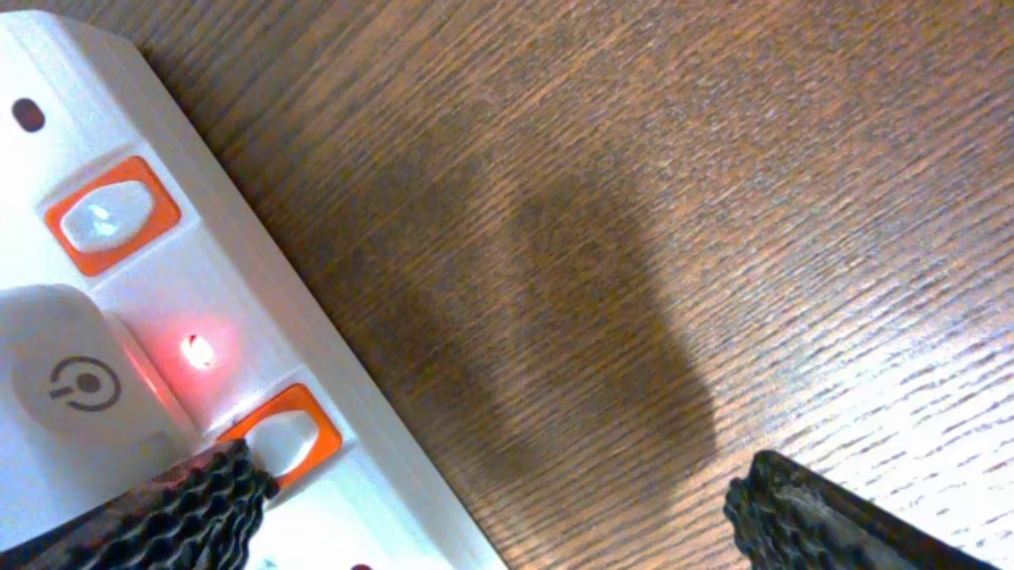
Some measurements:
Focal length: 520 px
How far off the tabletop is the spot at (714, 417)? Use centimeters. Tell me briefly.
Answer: Its height is 0.0 centimetres.
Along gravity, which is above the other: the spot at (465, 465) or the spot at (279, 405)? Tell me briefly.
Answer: The spot at (279, 405) is higher.
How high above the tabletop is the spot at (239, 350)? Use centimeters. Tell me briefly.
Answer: Its height is 2.4 centimetres.
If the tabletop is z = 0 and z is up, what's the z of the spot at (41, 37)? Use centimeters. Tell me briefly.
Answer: Its height is 2.2 centimetres.
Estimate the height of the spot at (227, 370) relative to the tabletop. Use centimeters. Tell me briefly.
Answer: Its height is 2.5 centimetres.
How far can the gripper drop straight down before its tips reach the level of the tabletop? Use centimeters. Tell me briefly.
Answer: The tips are 2.1 centimetres up.
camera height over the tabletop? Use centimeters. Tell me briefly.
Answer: The camera is at 10.8 centimetres.
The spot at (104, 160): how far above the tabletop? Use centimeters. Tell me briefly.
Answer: It's 2.3 centimetres up.
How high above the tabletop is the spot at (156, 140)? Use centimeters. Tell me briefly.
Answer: Its height is 1.8 centimetres.
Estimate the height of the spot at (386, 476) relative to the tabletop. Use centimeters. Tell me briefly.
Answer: It's 1.9 centimetres up.
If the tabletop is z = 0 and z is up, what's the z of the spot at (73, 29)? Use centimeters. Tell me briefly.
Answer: Its height is 1.8 centimetres.
